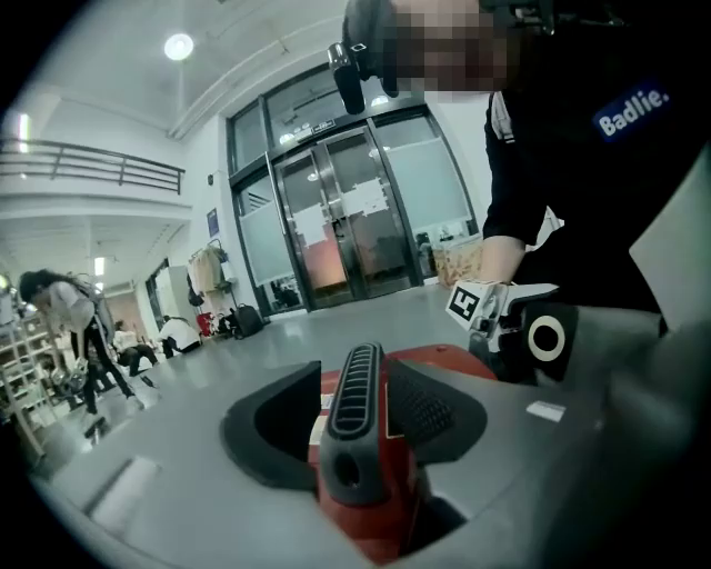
Estimate the true distance between the spot at x=470, y=233 and the spot at x=211, y=261.
Answer:
Approximately 359 centimeters
Estimate the camera's range to the spot at x=370, y=177.
Answer:
Approximately 204 centimeters
I want to know how far the spot at x=426, y=258 is from the camera.
Answer:
Approximately 214 centimeters
Say the depth of the spot at x=421, y=157.
Answer:
Approximately 188 centimeters
Give the depth of the spot at x=211, y=261 relative to the camera.
Answer:
Approximately 194 centimeters
The spot at x=243, y=206 and the spot at x=470, y=233: which of them is farther from the lens?
Answer:
The spot at x=243, y=206
Quick one: depth of the spot at x=434, y=235?
Answer:
Approximately 206 centimeters
